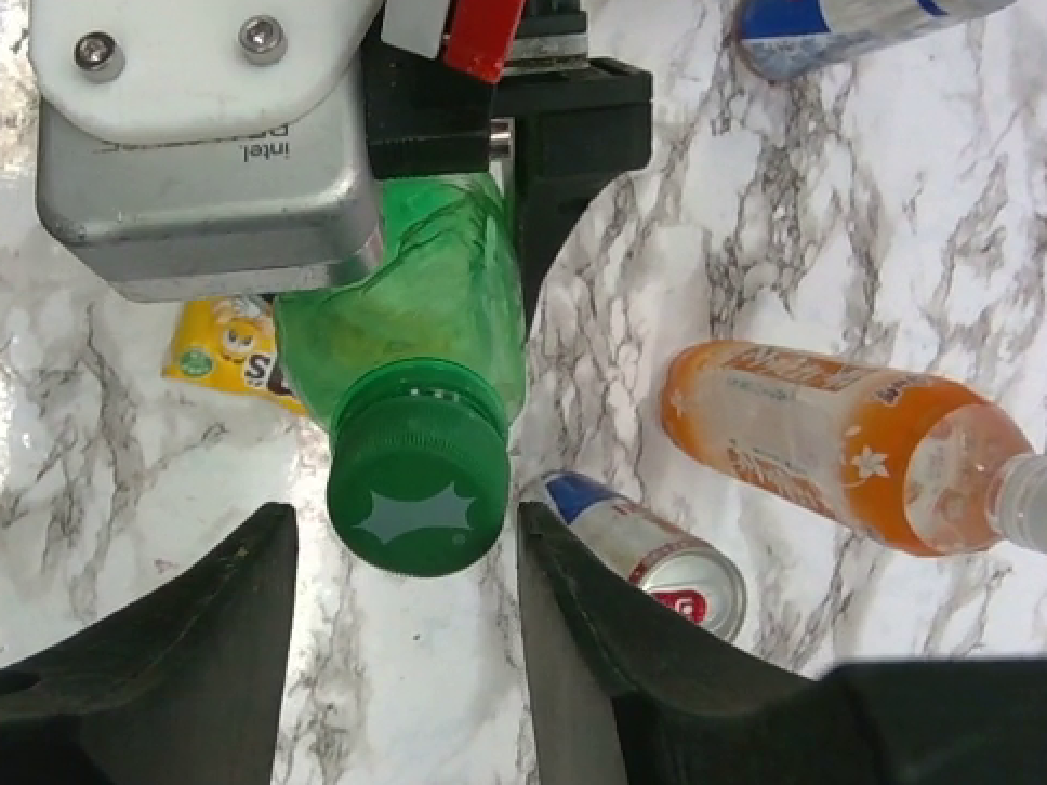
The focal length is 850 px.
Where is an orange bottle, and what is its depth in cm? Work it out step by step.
Location: (903, 457)
Opposite edges: (867, 535), (925, 376)
Size in the image = √((925 - 867)² + (535 - 376)²) = 169 px
Real size ≈ 6.1 cm
Depth = focal length · real size / size in the image = 850 · 6.1 / 169 = 30.7 cm
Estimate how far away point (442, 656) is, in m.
0.452
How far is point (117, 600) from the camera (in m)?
0.406
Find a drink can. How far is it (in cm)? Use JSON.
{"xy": [673, 565], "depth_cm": 32.6}
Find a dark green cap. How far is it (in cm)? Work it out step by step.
Location: (422, 470)
Opposite edges: (406, 572), (436, 360)
Size in the image = √((436 - 406)² + (572 - 360)²) = 214 px
Real size ≈ 3.6 cm
Depth = focal length · real size / size in the image = 850 · 3.6 / 214 = 14.3 cm
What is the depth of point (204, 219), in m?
0.103
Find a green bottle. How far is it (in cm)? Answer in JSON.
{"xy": [403, 360], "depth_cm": 14.8}
